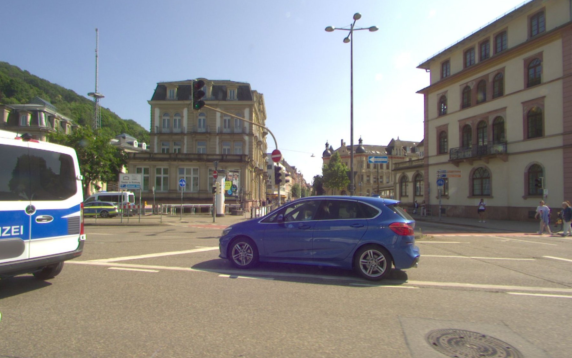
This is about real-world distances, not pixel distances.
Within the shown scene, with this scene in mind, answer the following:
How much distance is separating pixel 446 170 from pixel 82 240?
88.4ft

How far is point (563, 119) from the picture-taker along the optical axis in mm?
22248

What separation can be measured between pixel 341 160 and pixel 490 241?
67.2 metres

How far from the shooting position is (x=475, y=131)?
28.8 meters

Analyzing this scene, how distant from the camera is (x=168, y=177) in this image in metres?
39.5

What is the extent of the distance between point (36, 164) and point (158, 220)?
1893 cm

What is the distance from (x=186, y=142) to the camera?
1822 inches

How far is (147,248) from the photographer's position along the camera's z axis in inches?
372

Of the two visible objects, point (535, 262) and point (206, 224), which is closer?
point (535, 262)

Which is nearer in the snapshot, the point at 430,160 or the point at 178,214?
the point at 178,214

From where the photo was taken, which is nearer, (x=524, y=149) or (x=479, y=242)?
(x=479, y=242)

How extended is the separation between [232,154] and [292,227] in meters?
35.2

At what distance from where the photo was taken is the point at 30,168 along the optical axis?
14.9 feet

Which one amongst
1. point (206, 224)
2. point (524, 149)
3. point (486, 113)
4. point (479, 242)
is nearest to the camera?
point (479, 242)

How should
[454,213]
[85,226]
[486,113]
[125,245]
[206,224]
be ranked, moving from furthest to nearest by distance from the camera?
[454,213] > [486,113] > [206,224] > [125,245] > [85,226]

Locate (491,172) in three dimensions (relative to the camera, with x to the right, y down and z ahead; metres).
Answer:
(17.26, -0.53, 26.89)

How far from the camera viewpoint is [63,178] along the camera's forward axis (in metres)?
5.06

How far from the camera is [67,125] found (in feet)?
158

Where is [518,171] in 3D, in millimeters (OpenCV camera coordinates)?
(18072, -554, 25008)

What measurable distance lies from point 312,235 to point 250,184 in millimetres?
40037

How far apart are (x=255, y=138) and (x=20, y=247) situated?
44.1 m

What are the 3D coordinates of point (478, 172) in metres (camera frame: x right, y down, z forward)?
(17.23, -0.53, 28.73)

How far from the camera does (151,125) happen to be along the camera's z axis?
4625cm
